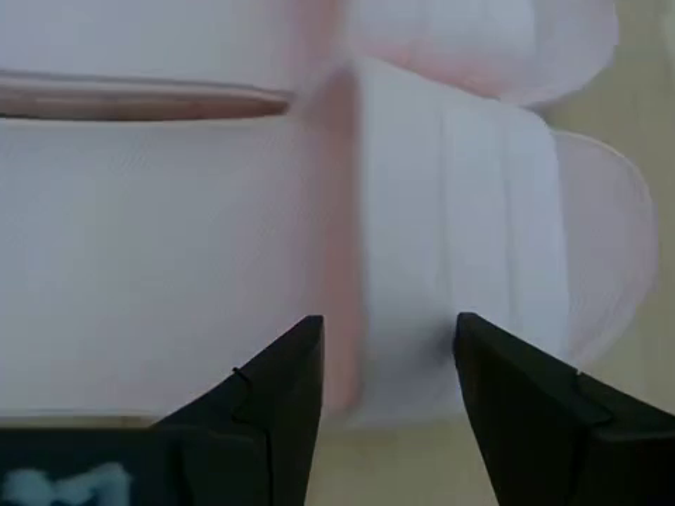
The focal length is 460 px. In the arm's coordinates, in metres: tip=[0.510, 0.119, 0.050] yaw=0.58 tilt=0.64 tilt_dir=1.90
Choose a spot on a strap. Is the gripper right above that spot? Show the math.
Strap: pixel (457, 241)
Where the gripper would land: (388, 332)
Error right in the picture ≈ 0.019 m
Error up in the picture ≈ 0.025 m
Picture right, in the arm's axes = (cos(yaw), sin(yaw)) = (cos(0.58), sin(0.58)) = (0.836, 0.548)
Picture up, in the arm's axes = (-sin(yaw), cos(yaw)) = (-0.548, 0.836)
Move = error right * picture right + error up * picture up = 0.019 * (0.836, 0.548) + 0.025 * (-0.548, 0.836) = (0.002, 0.031) m
Goal = tip + move = (0.510, 0.119) + (0.002, 0.031) = (0.512, 0.150) m
Distance to move = sqrt(0.002^2 + 0.031^2) = 0.031 m
Lined up (within 0.02 m)? 0.031 >= 0.02, so no
